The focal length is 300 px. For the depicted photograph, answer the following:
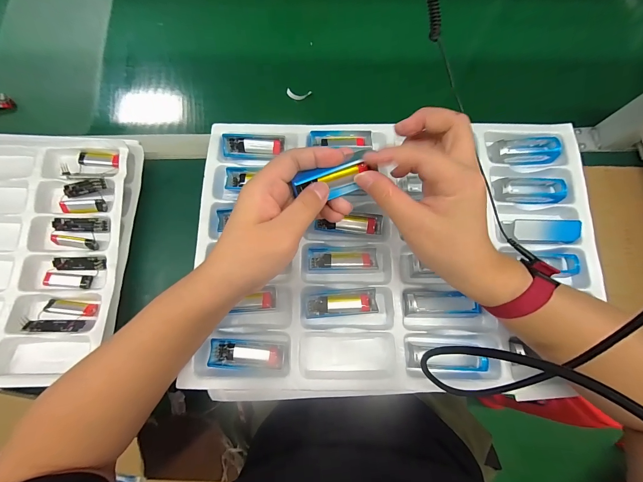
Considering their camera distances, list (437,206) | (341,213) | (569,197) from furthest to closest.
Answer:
(569,197)
(341,213)
(437,206)

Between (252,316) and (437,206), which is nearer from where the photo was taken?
(437,206)

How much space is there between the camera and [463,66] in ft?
2.953

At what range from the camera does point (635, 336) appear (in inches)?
10.00

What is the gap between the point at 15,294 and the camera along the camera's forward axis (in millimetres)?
361

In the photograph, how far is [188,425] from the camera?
102.5cm

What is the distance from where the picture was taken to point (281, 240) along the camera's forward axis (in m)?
0.227

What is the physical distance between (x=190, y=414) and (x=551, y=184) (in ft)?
3.964

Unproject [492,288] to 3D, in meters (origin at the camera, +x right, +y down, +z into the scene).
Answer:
(0.142, 0.040, 0.250)

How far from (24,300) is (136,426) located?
8.90 inches

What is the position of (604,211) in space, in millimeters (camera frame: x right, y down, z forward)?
(428, -45, 453)

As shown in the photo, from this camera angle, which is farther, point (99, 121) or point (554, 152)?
point (99, 121)

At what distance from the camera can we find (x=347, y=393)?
0.312 meters

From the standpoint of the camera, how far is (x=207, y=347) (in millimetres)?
318

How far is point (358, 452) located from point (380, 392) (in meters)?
0.061

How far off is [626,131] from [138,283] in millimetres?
776

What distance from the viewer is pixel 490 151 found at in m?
0.377

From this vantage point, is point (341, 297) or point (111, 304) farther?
point (111, 304)

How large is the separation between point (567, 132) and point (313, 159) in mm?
350

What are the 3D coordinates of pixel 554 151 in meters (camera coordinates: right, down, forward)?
(0.285, -0.110, 0.367)

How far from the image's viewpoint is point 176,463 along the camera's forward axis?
962 mm

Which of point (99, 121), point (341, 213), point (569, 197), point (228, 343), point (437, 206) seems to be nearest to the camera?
point (437, 206)

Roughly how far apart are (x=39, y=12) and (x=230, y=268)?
0.699m
